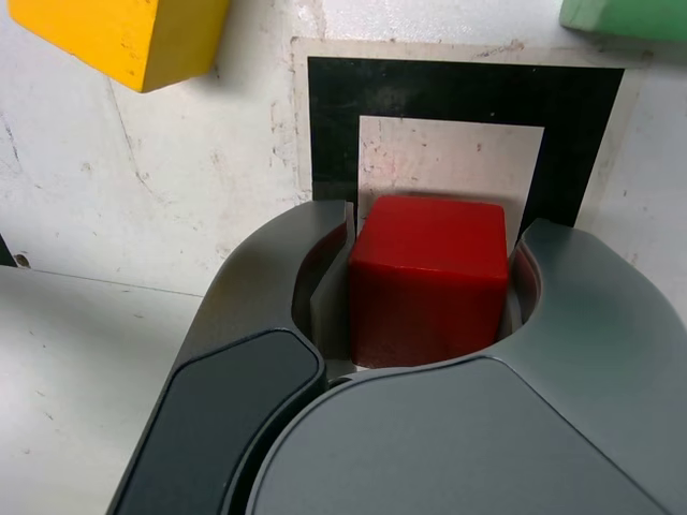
the surface at 622,336 or the red cube at 429,275 nearer to camera
The surface at 622,336
Is the yellow cube at 122,38 at a shallower depth than the surface at 668,220? (yes/no)
Yes
Which of these two is further from the camera: the surface at 514,216, the surface at 92,318?
The surface at 92,318
Report the point-to-point distance between the yellow cube at 122,38 and the red cube at 429,275.
4.0 inches
please estimate depth for the surface at 107,120
6.6 inches
